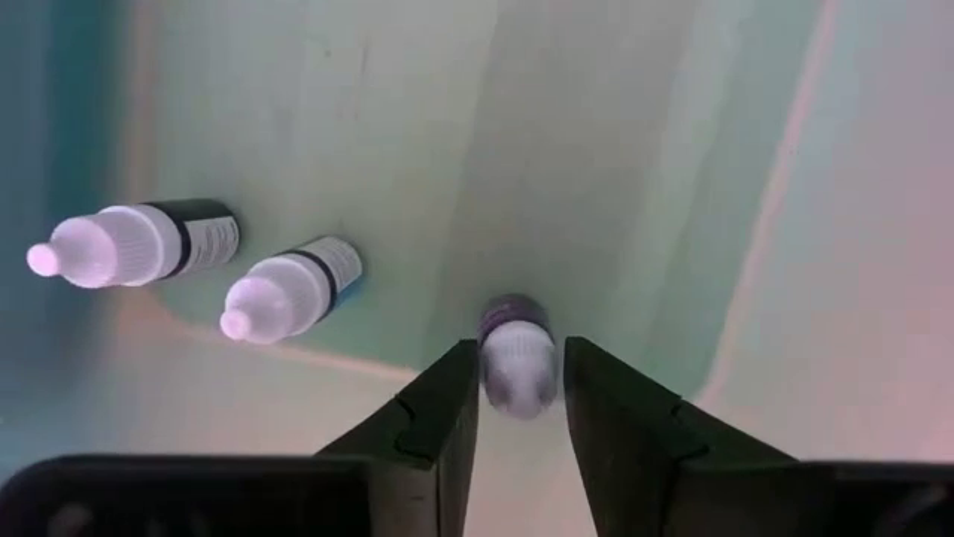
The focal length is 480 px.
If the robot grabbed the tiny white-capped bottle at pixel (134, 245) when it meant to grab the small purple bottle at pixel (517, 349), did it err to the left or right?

Left

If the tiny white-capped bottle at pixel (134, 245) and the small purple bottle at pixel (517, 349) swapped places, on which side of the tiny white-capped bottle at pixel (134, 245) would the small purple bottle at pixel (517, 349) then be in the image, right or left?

Left

